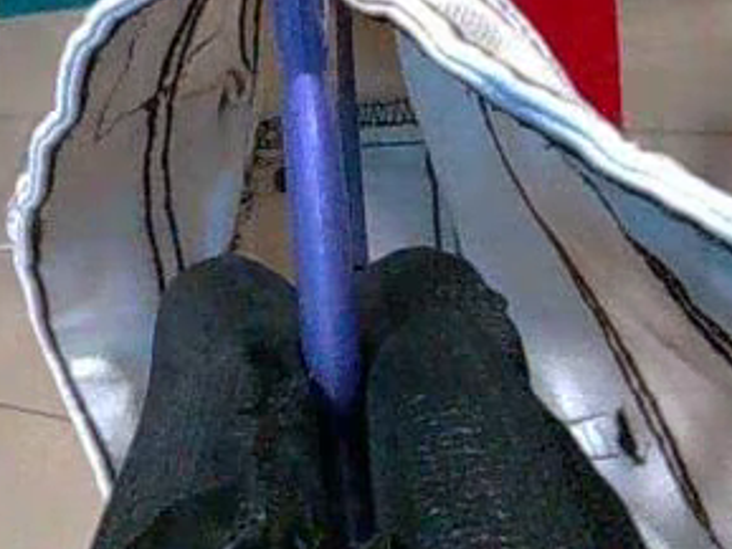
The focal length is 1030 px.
> Give me the range from the camera to the spot at pixel <252, 69>.
(A) 138 mm
(B) 248 mm
(C) 446 mm
(A)
> I need to know: is the spot at pixel <637, 451> nearer the camera than the spot at pixel <467, 517> is?
(A) No
(B) Yes
(A)
> The spot at pixel <203, 51> closer than the spot at pixel <548, 433>?
(A) Yes
(B) No
(B)
> Find the distance between the spot at pixel <196, 110> and the camera.
(A) 296 mm
(B) 139 mm
(B)
> the depth at the spot at pixel <325, 216>?
(A) 128 mm
(B) 51 mm
(C) 202 mm
(D) 81 mm
(D)
> How far is the spot at pixel <548, 433> to the spot at pixel <203, 51>?
(A) 156 mm
(B) 42 mm
(C) 81 mm
(C)
